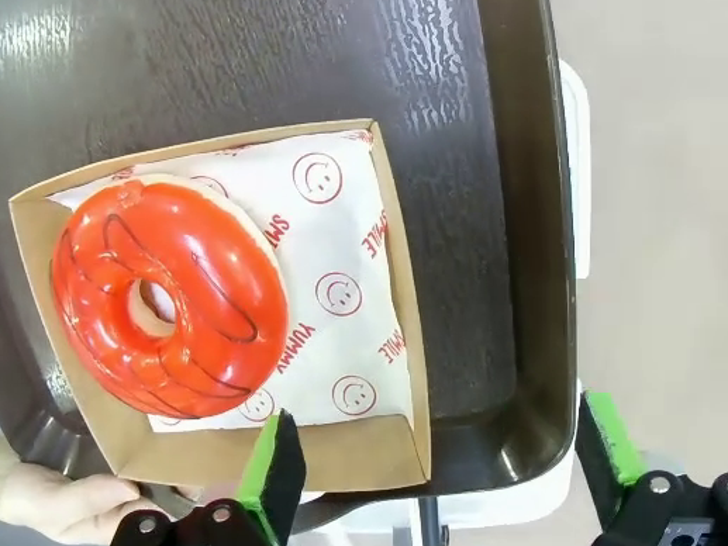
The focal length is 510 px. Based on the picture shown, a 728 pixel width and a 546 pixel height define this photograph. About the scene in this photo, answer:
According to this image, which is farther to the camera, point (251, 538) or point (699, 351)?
point (699, 351)

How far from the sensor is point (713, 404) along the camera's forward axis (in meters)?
0.454

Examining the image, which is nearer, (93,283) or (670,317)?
(93,283)

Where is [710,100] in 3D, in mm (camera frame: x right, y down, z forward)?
(296, -148, 349)

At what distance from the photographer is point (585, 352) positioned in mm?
440

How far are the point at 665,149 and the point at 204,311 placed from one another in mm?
393

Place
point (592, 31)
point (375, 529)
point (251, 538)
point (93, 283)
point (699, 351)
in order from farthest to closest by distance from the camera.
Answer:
point (375, 529)
point (699, 351)
point (592, 31)
point (93, 283)
point (251, 538)

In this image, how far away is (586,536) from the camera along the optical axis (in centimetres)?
53.3

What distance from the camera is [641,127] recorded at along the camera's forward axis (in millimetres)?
365

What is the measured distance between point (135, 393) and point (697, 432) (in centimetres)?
56.4

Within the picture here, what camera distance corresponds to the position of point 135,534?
0.087 meters

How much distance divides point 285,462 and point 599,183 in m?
0.358

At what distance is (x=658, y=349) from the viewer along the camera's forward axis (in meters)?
0.434

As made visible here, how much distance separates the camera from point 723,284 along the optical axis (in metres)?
0.406

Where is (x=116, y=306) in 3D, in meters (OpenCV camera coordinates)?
(-0.079, 0.011, 0.150)

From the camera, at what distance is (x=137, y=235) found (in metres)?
0.138

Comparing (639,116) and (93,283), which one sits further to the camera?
(639,116)

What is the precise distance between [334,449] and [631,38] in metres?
0.373

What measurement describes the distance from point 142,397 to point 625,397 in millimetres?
457

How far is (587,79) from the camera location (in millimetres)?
357

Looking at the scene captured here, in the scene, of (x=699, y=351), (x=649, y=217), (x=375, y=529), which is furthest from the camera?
(x=375, y=529)

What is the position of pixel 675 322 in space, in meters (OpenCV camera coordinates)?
(0.296, 0.049, 0.423)

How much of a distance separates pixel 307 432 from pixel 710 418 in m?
0.493
